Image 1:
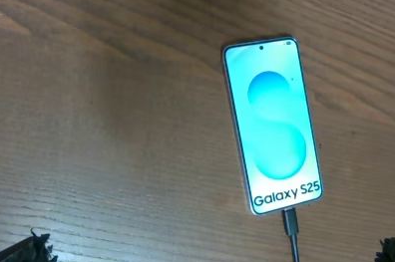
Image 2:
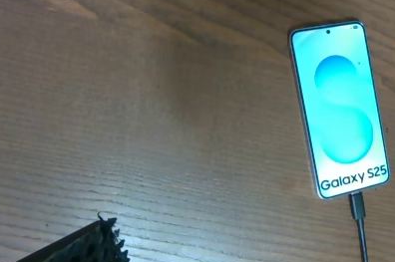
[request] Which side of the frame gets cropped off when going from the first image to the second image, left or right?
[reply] right
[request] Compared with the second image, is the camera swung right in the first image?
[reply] yes
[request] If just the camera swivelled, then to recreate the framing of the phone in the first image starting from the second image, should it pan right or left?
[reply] right
